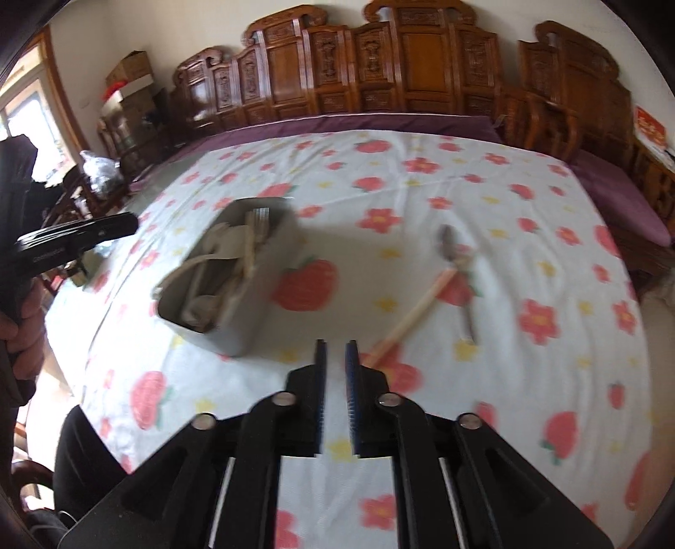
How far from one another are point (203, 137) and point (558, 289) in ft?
6.520

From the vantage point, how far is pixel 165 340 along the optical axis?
0.287 metres

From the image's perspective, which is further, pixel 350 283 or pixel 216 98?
pixel 216 98

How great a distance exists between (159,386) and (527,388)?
1.319 ft

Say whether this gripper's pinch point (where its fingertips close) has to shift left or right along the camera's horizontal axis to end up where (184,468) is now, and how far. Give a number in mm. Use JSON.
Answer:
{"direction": "left", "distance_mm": 41}

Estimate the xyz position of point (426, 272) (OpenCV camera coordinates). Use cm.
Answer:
(10.3, -1.4, 28.2)

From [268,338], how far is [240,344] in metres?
0.032

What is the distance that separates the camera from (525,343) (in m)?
0.206

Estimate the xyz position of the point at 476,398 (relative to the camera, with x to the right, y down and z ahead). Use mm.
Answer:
(124, 100, 190)

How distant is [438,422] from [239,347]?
0.224 meters

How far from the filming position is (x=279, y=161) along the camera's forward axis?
538 millimetres

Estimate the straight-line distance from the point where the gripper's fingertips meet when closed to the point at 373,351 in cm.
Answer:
11.7

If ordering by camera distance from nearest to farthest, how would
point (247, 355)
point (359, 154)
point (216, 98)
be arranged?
point (247, 355) < point (359, 154) < point (216, 98)

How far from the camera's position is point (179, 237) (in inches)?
16.99

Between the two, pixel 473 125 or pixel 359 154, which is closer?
pixel 359 154

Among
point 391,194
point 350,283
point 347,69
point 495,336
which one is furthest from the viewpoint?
point 347,69

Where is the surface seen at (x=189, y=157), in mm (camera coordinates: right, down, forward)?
(-563, -487, 795)

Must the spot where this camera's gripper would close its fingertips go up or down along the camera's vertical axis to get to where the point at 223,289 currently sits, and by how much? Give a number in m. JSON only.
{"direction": "up", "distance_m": 0.031}

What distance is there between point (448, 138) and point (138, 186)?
1.677 metres

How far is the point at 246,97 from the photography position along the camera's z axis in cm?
117.1

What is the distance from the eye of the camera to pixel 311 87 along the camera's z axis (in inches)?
40.97

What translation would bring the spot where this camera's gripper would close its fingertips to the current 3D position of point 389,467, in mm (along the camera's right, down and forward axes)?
(43, 112, 41)

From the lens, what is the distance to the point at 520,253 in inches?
10.75

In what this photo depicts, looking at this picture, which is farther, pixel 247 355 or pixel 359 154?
pixel 359 154

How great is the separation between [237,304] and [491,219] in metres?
0.346

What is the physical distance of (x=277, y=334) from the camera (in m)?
0.268

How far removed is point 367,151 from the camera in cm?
49.4
